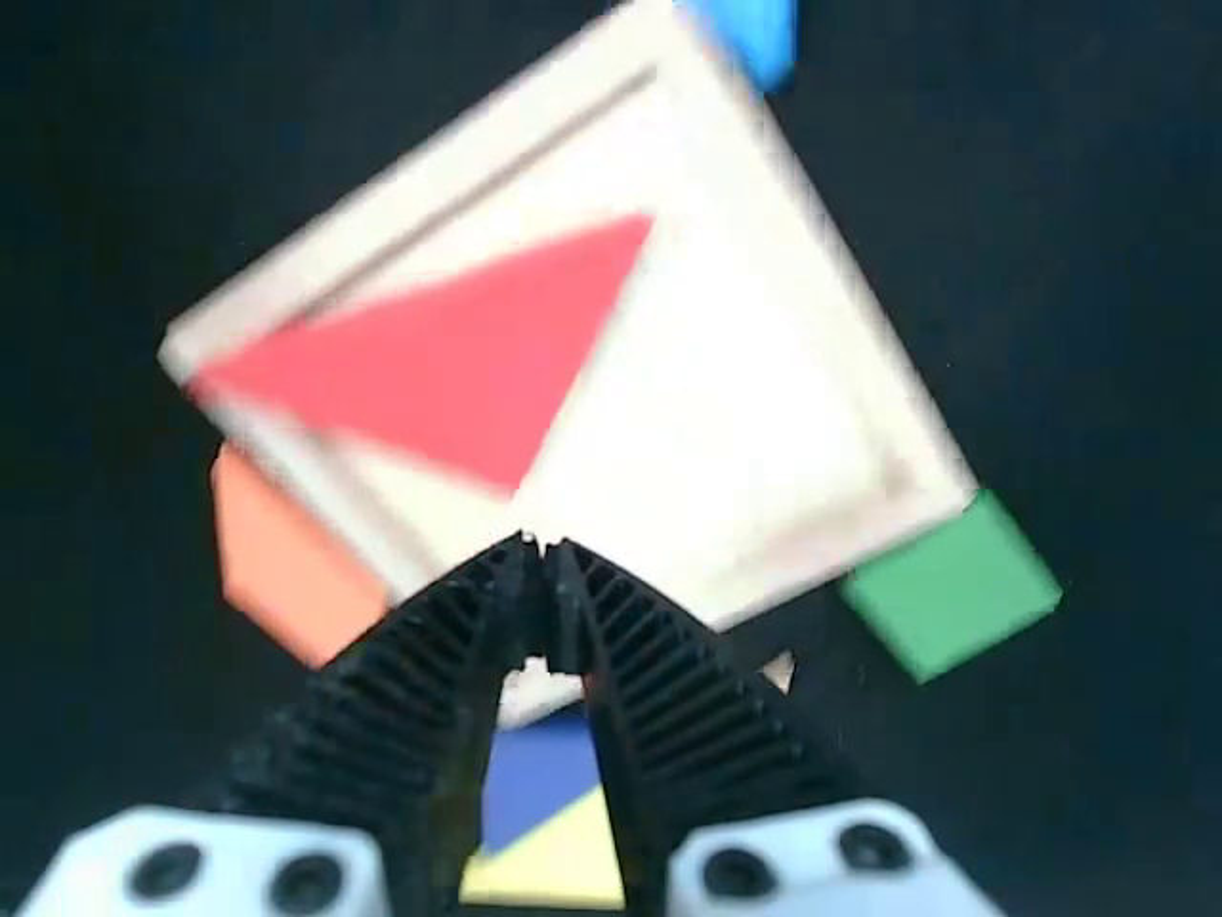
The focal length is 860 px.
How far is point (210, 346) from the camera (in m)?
0.17
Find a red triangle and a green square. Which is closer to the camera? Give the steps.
Red triangle: at (455, 371), depth ≈ 17.7 cm
Green square: at (957, 591), depth ≈ 19.9 cm
Comparison: 17.7 < 19.9
Closer: red triangle
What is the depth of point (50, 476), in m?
0.20
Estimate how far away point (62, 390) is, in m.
0.19
